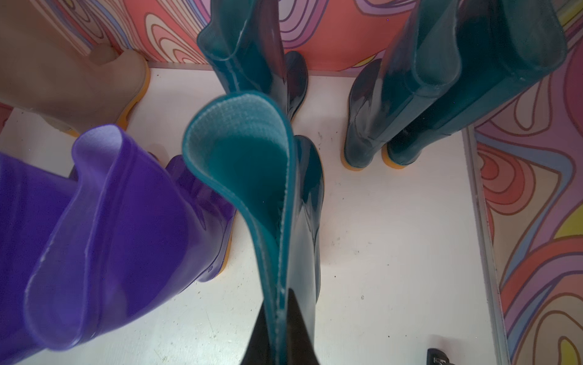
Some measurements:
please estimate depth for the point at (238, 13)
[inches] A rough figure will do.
Roughly 8 inches from the viewpoint.
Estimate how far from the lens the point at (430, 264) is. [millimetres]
Approximately 392 millimetres.
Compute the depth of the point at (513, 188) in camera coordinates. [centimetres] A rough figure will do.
42 centimetres from the camera.
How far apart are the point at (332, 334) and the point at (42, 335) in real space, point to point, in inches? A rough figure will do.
~14 inches
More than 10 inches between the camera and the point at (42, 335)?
No.
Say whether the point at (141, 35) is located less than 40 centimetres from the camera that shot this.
No.
